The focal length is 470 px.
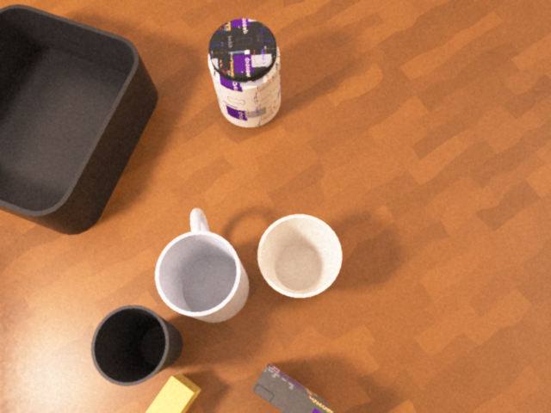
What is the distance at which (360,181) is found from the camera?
1.914ft

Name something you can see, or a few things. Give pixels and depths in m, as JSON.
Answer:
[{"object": "bin", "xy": [65, 116], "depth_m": 0.614}, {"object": "mug", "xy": [201, 274], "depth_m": 0.550}, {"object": "jar", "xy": [245, 71], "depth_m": 0.495}, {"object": "box", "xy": [288, 393], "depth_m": 0.435}]

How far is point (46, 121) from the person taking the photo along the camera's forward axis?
613 millimetres

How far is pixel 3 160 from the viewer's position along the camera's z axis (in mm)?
598

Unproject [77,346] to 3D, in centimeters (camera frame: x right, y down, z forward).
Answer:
(-22.2, 15.8, 53.4)

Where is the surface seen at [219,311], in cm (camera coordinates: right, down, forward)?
(-5.3, 10.0, 44.8)

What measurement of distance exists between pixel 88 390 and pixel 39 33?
17.55 inches

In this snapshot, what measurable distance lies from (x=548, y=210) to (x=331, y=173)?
26.3 cm

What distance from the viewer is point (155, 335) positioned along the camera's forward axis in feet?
1.744

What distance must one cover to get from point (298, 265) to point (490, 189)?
25.2 centimetres

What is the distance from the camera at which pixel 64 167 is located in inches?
23.37

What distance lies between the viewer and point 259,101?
54.5 centimetres

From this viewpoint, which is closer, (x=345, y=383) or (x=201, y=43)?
(x=345, y=383)

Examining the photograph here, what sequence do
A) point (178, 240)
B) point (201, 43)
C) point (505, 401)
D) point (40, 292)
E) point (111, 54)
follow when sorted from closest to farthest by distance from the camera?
point (178, 240) → point (505, 401) → point (40, 292) → point (111, 54) → point (201, 43)

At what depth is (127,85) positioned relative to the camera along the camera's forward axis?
532 mm

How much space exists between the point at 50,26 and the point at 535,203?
2.063 ft

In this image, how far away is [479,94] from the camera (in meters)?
0.614

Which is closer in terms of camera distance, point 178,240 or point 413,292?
point 178,240
